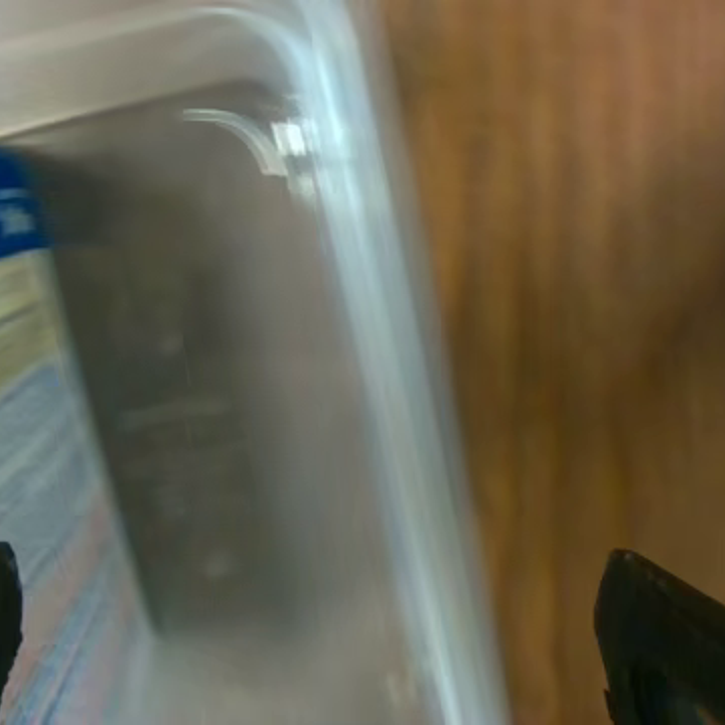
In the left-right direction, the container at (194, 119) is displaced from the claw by 3.3 cm left.
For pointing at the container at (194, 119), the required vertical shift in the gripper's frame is up.
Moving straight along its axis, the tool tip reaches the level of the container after 12.7 cm.
